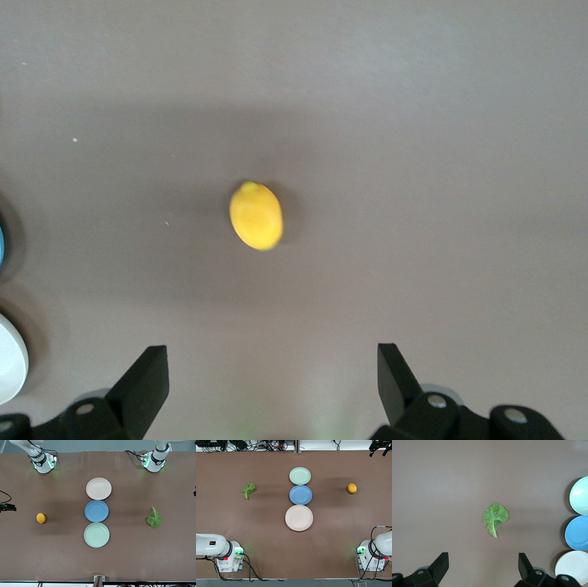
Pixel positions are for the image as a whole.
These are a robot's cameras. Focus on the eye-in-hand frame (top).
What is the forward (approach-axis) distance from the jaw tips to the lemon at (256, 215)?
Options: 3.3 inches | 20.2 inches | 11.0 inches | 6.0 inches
11.0 inches
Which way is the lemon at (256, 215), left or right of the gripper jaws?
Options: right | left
left
